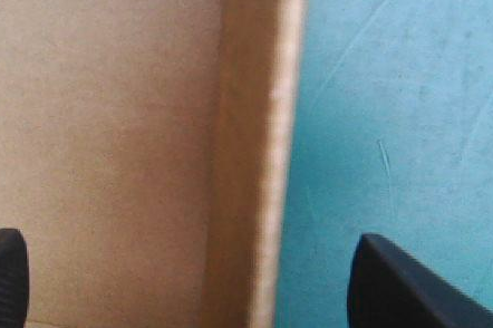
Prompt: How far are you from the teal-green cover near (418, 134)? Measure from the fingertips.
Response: 9.2 cm

